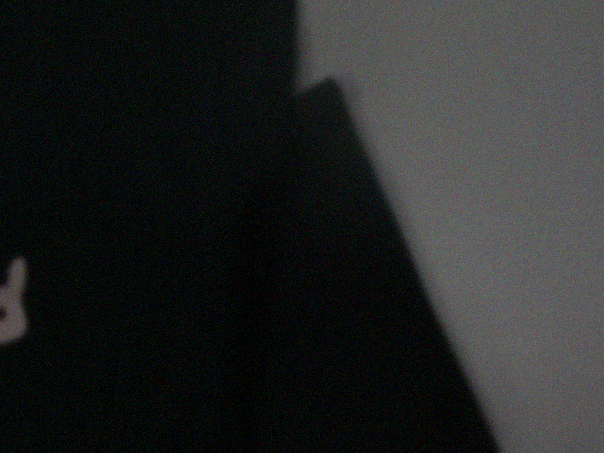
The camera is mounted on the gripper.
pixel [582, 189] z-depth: 22 cm
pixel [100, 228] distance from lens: 32 cm
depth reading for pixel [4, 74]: 39 cm
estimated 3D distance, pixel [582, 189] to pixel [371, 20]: 13 cm
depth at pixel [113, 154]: 33 cm
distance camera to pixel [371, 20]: 28 cm
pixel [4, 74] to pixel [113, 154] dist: 13 cm
